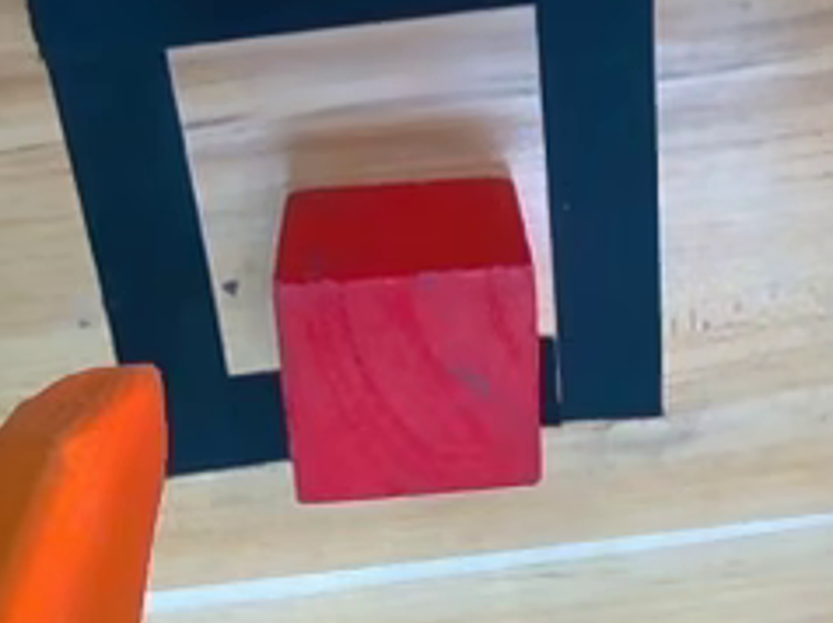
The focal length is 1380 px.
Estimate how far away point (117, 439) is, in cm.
12.2
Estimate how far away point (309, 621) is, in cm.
28.3
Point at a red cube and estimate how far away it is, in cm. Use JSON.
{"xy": [407, 281], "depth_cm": 20.7}
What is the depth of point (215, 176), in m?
0.239
